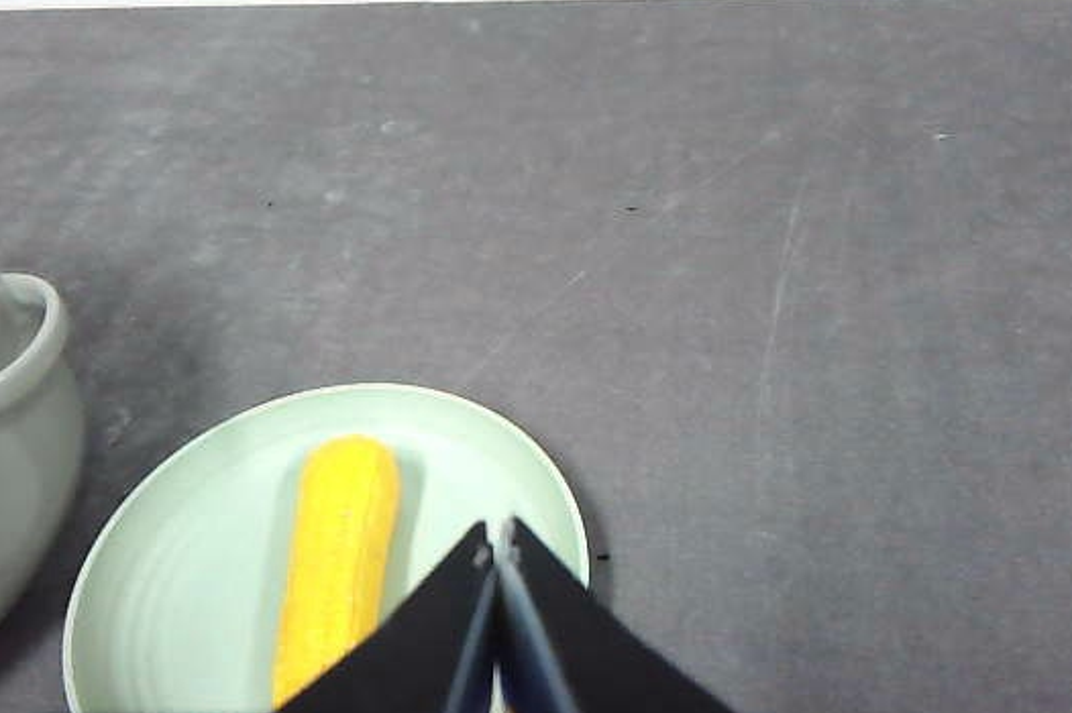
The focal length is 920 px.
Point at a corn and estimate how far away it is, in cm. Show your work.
Position in the image: (337, 563)
Endpoints: (288, 566), (384, 581)
Size in pixels = √((384 - 288)² + (581 - 566)²) = 97 px
Physical size ≈ 3.7 cm
Depth = focal length · physical size / size in pixels = 920 · 3.7 / 97 = 35.1 cm
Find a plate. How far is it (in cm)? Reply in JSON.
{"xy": [180, 575], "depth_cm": 38.3}
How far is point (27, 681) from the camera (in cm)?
36.1
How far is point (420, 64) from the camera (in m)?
0.693
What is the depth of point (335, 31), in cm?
74.3
